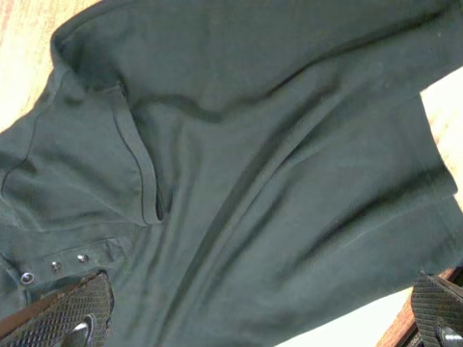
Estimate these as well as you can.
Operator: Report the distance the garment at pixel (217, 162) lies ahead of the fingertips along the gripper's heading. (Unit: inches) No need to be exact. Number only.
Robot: 8
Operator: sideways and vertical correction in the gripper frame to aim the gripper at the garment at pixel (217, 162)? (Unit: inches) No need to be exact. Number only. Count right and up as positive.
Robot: [-2, -2]
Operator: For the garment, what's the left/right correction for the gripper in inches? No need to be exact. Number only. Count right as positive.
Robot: -2
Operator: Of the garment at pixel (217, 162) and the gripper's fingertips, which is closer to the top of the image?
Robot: the garment at pixel (217, 162)
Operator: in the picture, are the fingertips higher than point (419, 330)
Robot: yes
